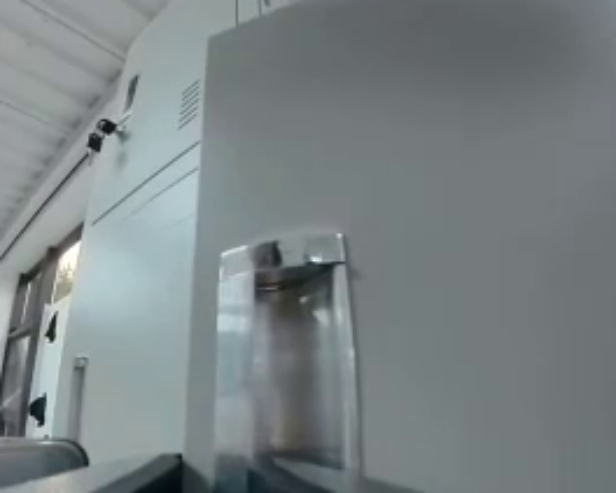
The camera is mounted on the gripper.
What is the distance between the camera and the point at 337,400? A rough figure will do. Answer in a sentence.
In this image, the depth of the point at 337,400 is roughly 0.1 meters.
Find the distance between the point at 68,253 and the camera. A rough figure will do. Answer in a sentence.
The point at 68,253 lies at roughly 2.4 meters from the camera.
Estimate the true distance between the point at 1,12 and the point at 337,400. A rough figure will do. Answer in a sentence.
The actual distance between the point at 1,12 and the point at 337,400 is close to 2.1 meters.
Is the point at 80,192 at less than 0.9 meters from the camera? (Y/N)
N
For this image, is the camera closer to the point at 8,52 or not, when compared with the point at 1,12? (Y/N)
N
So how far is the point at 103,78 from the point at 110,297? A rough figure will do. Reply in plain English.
Straight-line distance, the point at 103,78 to the point at 110,297: 1.9 meters.
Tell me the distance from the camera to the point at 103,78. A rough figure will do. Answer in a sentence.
Relative to the camera, the point at 103,78 sits at a depth of 1.6 meters.
